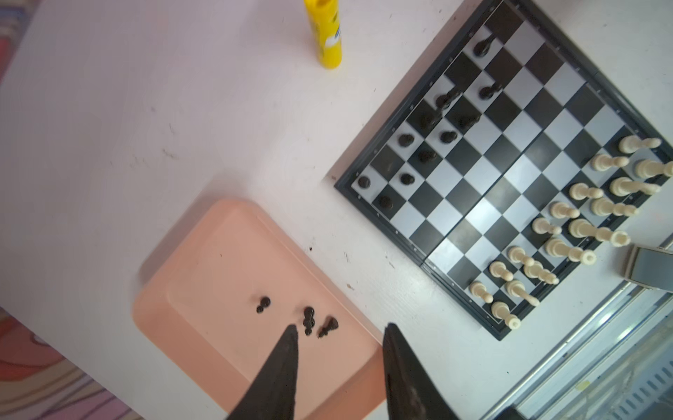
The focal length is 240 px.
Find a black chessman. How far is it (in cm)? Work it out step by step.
Position in the image: (442, 102)
Endpoints: (437, 107), (456, 88)
Size in pixels = √((456 - 437)² + (107 - 88)²) = 27 px
True size ≈ 2.5 cm
Depth = focal length × true size / size in pixels = 240 × 2.5 / 27 = 22.2 cm
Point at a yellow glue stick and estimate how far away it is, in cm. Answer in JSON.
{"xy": [323, 31], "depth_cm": 18.8}
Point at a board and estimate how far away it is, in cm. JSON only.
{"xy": [489, 180], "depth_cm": 24.4}
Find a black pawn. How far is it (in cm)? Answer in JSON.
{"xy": [482, 47], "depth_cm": 22.5}
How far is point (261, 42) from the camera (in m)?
0.258
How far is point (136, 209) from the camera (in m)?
0.289
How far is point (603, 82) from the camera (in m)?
0.227
